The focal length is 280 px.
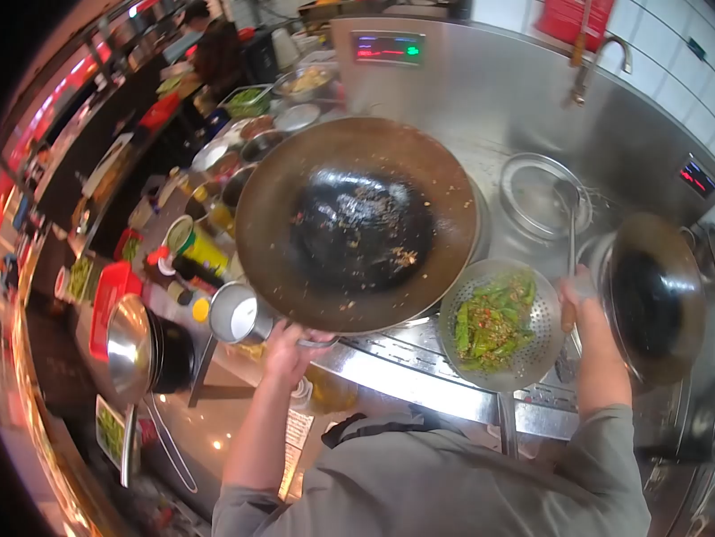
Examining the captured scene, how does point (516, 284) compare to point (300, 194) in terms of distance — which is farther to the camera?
point (300, 194)

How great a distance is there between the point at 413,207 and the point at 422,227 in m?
0.06

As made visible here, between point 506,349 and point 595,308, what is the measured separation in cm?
23.6

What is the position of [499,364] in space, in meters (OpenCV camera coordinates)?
(0.317, 0.217, 0.539)

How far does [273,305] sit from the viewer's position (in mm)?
503

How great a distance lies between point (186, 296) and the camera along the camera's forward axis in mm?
754

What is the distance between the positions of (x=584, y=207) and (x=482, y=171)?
35.4 centimetres

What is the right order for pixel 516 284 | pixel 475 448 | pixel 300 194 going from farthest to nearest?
pixel 300 194 > pixel 516 284 > pixel 475 448

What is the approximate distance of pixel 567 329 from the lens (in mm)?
376

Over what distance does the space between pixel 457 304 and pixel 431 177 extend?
0.999ft

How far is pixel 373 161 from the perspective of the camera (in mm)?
666

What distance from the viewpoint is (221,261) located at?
753 mm

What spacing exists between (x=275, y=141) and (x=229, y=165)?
0.17 metres

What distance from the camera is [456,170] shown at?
1.809ft

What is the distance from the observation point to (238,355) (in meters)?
1.33

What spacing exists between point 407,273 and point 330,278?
170 mm

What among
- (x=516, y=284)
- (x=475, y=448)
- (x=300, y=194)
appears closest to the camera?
(x=475, y=448)

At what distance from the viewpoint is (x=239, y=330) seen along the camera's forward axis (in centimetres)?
65.4

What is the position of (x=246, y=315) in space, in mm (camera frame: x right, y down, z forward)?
(-288, 116, 662)

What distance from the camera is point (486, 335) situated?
55.1 centimetres

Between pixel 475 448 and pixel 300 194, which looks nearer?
pixel 475 448

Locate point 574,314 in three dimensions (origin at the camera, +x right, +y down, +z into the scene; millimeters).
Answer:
(396, 82, 389)
